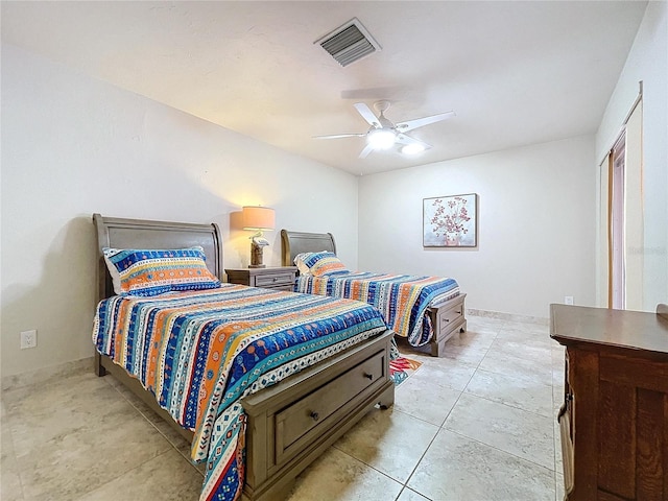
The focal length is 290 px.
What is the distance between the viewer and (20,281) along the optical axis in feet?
7.14

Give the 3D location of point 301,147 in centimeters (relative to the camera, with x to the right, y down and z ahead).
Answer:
(-47, -146, 416)

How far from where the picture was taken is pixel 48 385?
7.27ft

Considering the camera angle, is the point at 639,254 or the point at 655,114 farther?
the point at 639,254

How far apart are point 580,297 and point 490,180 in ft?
6.40

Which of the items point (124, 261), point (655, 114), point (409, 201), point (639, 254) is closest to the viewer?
point (655, 114)

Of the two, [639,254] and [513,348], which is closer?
[639,254]

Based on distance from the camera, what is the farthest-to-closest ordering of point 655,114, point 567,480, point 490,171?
point 490,171 > point 655,114 > point 567,480

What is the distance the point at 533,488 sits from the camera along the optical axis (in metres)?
1.30

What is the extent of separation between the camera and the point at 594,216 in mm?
3652

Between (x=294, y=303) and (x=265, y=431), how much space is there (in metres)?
0.90

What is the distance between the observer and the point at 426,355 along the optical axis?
2918 mm

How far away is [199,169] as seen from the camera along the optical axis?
3281 mm

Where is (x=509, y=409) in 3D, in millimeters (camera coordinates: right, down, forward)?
(1164, 1053, 1940)

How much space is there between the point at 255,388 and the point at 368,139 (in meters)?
2.45

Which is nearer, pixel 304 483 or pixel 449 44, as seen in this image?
pixel 304 483

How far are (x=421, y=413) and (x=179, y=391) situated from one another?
144 centimetres

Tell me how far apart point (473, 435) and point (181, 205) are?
10.6ft

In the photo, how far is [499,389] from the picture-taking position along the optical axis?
7.23 ft

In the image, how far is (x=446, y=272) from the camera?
4785 millimetres

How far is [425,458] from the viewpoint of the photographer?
1.49m

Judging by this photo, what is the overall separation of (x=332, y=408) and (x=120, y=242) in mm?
2293

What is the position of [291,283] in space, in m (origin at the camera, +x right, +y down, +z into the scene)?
(-0.55, 0.43, 3.80)
